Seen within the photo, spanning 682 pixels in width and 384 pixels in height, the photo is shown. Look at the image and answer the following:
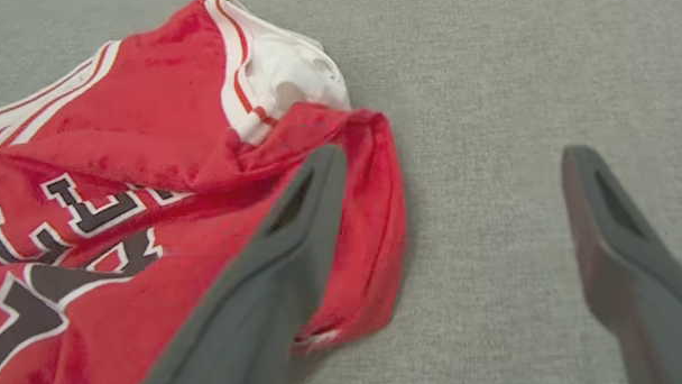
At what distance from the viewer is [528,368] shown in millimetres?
188

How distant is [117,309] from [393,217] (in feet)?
0.31

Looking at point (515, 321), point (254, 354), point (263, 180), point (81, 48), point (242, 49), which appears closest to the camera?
point (254, 354)

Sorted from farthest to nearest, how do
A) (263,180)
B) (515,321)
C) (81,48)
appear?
(81,48), (263,180), (515,321)

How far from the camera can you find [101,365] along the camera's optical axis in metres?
0.19

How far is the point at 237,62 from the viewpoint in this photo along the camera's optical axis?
10.55 inches

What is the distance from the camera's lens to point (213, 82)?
27.7 centimetres

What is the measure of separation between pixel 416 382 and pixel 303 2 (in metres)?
0.25

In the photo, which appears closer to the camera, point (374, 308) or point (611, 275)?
point (611, 275)

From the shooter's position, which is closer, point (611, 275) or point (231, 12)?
point (611, 275)

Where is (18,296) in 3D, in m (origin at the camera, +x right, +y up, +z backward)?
(-0.105, -0.034, -0.204)

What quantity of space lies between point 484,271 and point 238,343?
152 millimetres

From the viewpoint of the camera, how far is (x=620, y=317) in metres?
0.08

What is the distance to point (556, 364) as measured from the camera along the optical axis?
0.19 meters

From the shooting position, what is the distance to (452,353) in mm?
199

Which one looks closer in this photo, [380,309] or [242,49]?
[380,309]

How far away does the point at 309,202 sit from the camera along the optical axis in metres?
0.09

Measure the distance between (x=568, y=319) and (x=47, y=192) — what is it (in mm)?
230

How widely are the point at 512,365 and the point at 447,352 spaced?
23 mm

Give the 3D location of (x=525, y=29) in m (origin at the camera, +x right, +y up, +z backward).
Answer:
(0.100, 0.089, -0.281)

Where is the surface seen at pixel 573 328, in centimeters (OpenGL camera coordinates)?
(8.2, -4.9, -18.9)

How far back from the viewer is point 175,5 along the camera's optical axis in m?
0.39
